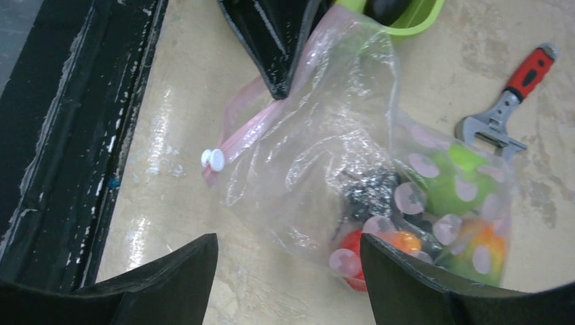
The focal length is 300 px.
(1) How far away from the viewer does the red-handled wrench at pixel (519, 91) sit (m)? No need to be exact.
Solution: It's roughly 0.41 meters from the lens.
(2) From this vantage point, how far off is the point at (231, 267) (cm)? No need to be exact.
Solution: I'd say 29 centimeters.
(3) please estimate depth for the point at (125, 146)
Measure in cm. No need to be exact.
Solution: 31 centimeters, roughly.
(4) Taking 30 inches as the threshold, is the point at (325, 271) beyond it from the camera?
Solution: no
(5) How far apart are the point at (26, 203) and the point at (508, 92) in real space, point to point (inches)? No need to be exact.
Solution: roughly 23 inches
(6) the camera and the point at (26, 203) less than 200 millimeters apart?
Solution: no
